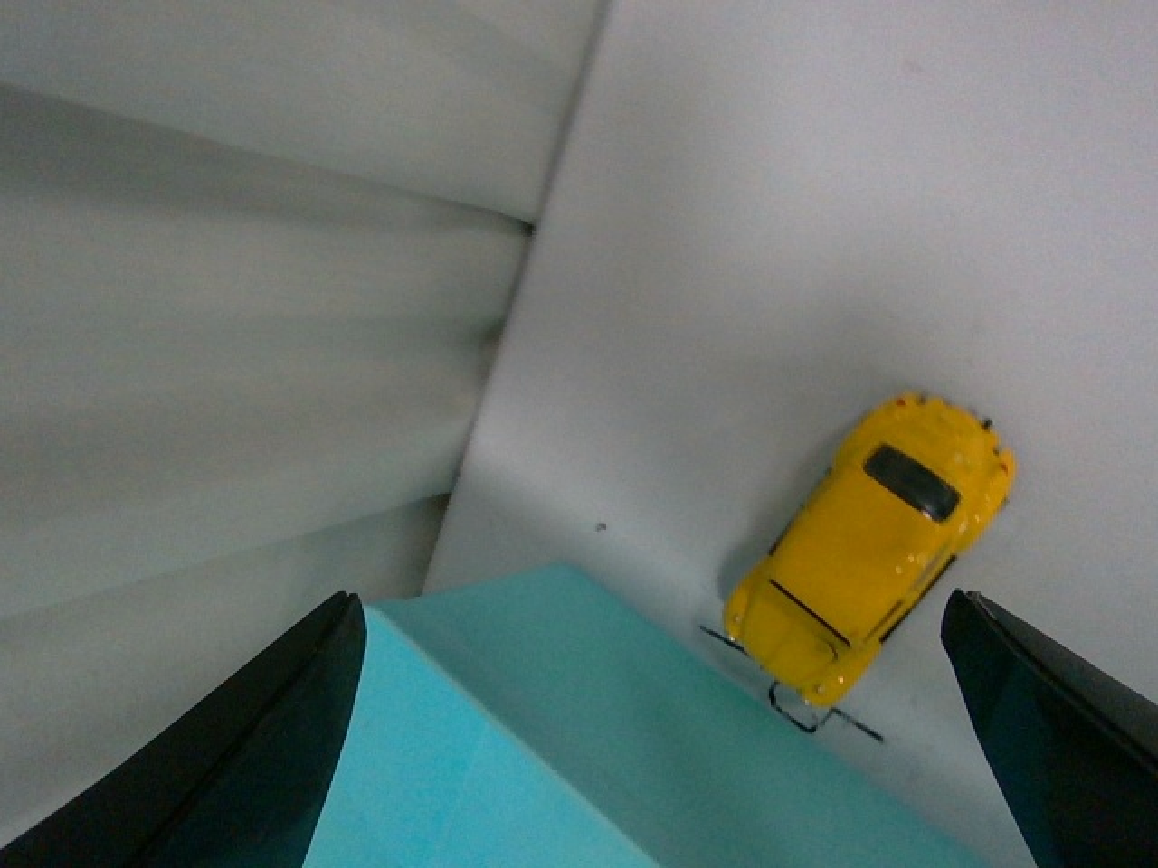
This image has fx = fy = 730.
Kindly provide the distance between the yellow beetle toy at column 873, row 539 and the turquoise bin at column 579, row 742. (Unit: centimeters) Approx. 9.9 centimetres.
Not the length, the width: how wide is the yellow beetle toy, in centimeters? Approx. 4.1 centimetres.
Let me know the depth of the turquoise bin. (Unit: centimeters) Approx. 19.8 centimetres.
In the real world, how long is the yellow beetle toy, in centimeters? Approx. 10.2 centimetres.
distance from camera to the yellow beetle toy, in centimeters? Approx. 20.2 centimetres.
